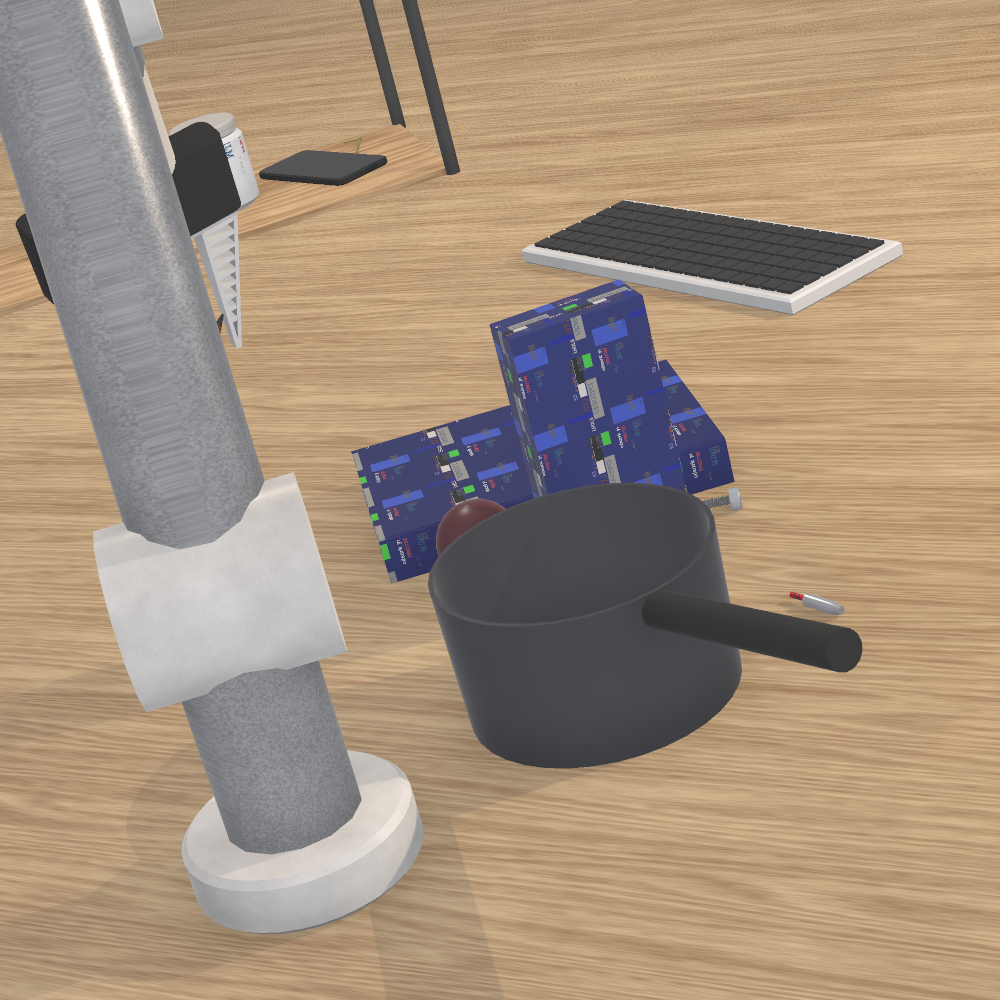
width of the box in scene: 0.1 m.
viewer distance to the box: 1.4 m.
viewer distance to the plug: 1.3 m.
